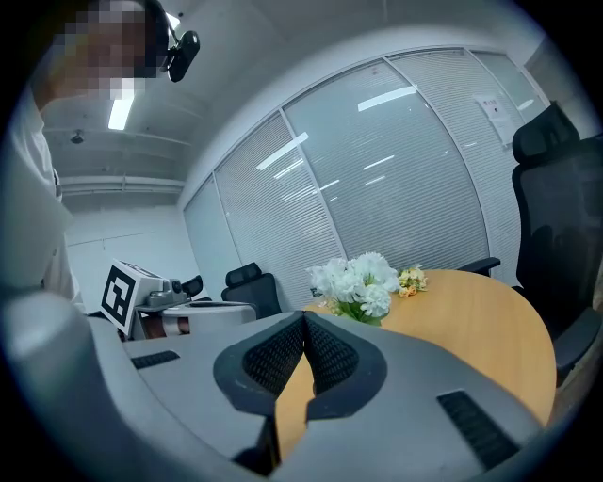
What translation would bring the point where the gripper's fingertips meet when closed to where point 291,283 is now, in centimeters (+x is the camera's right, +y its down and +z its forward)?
(-10.2, 33.2, 111.8)

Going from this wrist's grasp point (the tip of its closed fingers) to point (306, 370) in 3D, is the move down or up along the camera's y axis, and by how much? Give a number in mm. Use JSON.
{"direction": "down", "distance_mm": 346}

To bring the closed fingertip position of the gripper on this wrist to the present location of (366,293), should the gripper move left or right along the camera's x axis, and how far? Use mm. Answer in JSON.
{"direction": "right", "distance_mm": 92}

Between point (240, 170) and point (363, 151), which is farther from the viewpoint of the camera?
point (240, 170)

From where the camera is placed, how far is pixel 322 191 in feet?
3.310

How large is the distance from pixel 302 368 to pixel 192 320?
428mm

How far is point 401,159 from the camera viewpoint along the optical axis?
29.76 inches

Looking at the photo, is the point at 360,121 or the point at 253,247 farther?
the point at 253,247

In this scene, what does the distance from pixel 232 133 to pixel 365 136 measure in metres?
1.427

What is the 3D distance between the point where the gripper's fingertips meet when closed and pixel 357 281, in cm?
11.6

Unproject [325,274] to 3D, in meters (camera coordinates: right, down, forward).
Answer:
(0.035, 0.055, 0.224)

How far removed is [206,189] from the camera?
158.0 centimetres

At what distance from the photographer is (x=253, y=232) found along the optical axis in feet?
4.316

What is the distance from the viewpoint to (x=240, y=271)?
1247mm

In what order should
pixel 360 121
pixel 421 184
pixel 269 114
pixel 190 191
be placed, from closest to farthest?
pixel 421 184
pixel 360 121
pixel 269 114
pixel 190 191

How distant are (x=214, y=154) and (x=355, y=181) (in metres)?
1.711

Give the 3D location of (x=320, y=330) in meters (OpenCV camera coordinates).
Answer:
(0.011, 0.060, 0.084)

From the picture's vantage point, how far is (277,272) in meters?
1.268

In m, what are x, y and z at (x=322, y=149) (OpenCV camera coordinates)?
(0.141, -0.688, 0.961)

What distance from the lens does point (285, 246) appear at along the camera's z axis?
1198 millimetres

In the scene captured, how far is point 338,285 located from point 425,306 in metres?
0.460

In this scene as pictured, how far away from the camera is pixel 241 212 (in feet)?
4.427

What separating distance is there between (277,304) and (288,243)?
0.551 metres

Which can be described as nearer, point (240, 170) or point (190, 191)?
point (240, 170)

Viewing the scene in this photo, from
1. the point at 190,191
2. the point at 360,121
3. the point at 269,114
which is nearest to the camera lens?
the point at 360,121

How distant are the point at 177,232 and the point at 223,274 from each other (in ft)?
3.853

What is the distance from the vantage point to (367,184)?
876 mm
